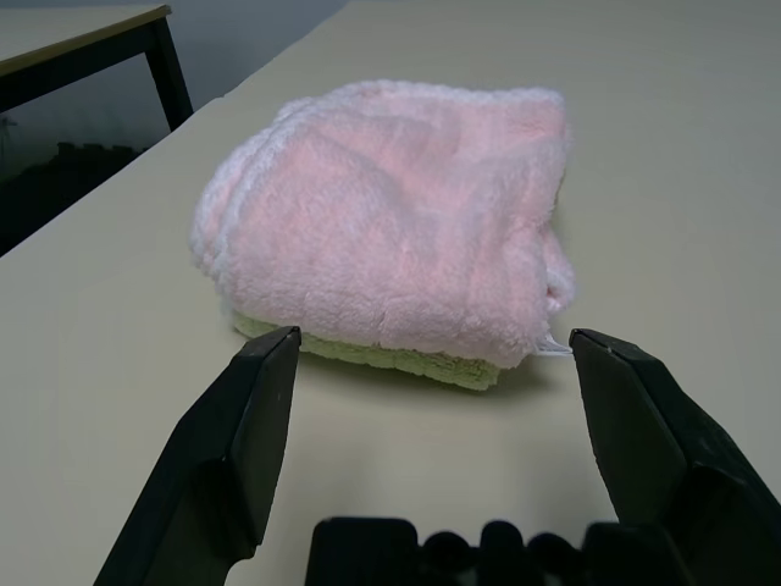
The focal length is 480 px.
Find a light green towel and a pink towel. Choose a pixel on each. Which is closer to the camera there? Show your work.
Light green towel: pixel (476, 375), depth ≈ 18.8 cm
Pink towel: pixel (381, 219), depth ≈ 16.2 cm
Comparison: 16.2 < 18.8
Closer to the camera: pink towel
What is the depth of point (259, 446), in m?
0.089
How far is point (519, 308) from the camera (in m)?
0.150
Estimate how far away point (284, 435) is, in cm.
10.8
